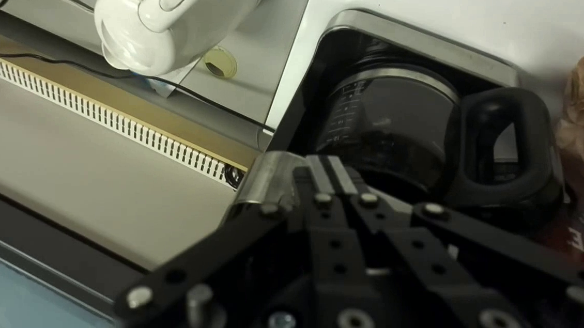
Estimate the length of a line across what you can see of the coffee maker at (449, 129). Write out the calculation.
True size ≈ 24.0 cm
Endpoints: (305, 75), (561, 171)
Size in pixels = √((561 - 305)² + (171 - 75)²) = 273 px
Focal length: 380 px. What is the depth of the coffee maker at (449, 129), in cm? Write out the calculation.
Distance from the camera = focal length × true size / size in pixels = 380 × 24.0 / 273 = 33.4 cm
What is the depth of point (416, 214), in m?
0.12
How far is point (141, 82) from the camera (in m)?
0.83
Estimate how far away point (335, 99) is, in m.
0.37
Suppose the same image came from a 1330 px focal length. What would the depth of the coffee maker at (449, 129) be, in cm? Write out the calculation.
Distance from the camera = focal length × true size / size in pixels = 1330 × 24.0 / 273 = 116.9 cm
